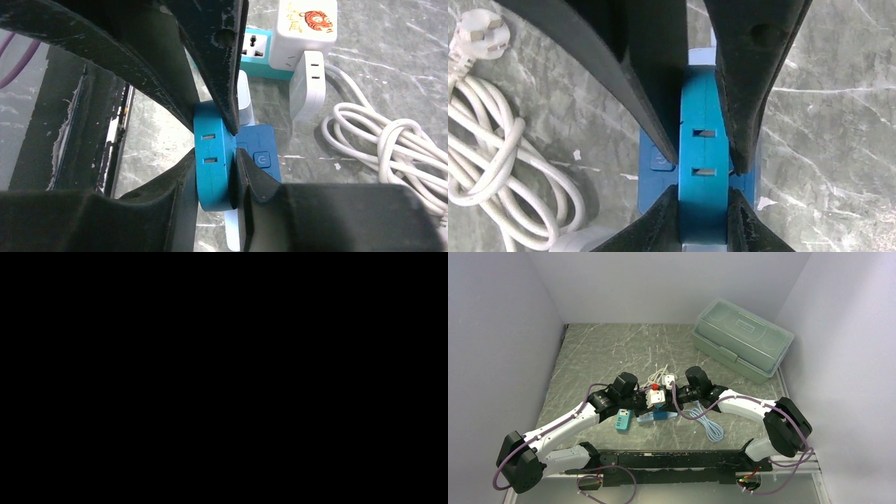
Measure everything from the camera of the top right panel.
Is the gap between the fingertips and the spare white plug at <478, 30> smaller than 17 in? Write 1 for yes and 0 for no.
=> 1
